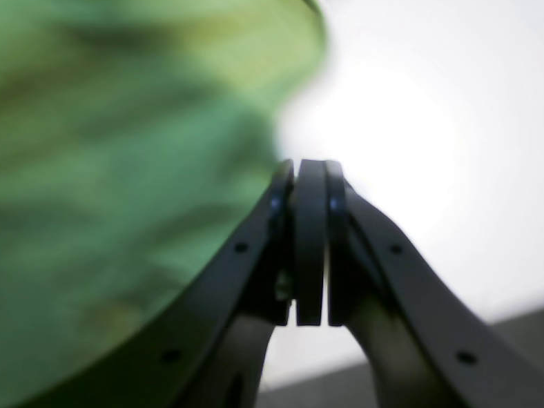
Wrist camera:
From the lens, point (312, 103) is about 0.186 m away.
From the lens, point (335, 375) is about 0.224 m away.
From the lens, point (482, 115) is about 0.185 m away.
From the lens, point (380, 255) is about 0.077 m away.
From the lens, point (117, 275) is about 0.205 m away.
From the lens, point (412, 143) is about 0.190 m away.
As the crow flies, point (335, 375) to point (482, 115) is 0.170 m.
